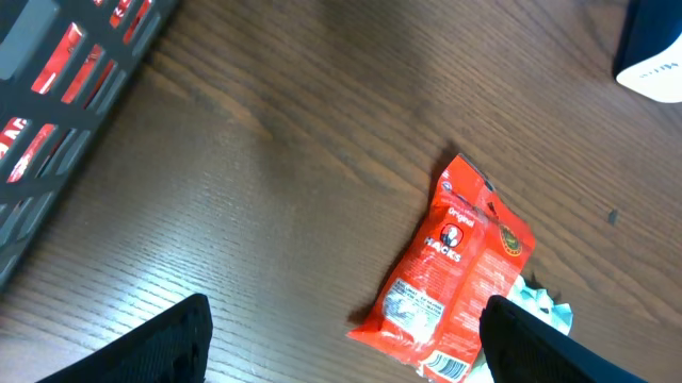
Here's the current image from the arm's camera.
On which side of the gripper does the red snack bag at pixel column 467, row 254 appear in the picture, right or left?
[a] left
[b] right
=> b
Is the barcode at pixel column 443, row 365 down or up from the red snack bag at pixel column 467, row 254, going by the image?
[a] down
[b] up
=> a
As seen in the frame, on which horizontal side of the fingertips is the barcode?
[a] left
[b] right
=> b
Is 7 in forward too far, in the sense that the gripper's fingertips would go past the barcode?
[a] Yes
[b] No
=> a
